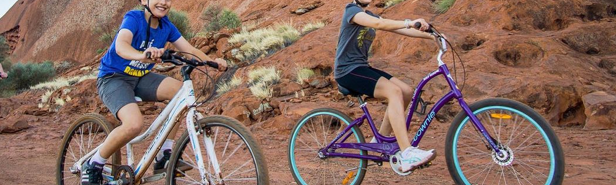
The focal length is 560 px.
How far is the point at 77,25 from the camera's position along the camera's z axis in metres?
38.6

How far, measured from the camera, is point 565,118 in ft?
26.3

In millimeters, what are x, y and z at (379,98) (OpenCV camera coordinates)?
(596, 50, 4770)

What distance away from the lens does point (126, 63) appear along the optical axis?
4.10 meters

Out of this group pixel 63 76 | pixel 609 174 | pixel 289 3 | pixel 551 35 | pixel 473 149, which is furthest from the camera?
pixel 63 76

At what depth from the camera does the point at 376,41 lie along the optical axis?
11.2m

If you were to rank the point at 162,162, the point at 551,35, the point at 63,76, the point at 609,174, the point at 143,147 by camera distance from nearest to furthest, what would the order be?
the point at 162,162 → the point at 609,174 → the point at 143,147 → the point at 551,35 → the point at 63,76

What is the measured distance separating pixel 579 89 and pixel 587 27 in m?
2.19

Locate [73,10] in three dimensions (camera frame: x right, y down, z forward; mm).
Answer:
(-17189, -5973, 39894)

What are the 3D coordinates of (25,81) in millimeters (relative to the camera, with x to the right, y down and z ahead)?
(-14083, -564, 27026)

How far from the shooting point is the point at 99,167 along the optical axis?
3.86 m

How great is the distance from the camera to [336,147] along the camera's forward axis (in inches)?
192

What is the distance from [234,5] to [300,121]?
73.8ft

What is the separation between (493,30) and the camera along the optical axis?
10119 mm

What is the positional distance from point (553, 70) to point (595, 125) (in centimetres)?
135

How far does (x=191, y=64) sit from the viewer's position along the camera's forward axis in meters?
3.60

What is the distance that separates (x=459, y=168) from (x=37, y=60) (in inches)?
1567

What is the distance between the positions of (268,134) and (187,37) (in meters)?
15.7

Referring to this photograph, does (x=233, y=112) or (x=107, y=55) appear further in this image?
(x=233, y=112)

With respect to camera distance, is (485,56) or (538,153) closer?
(538,153)

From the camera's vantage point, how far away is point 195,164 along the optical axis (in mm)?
3417

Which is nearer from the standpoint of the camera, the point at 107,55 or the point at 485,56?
the point at 107,55

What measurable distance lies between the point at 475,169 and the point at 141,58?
9.34 ft
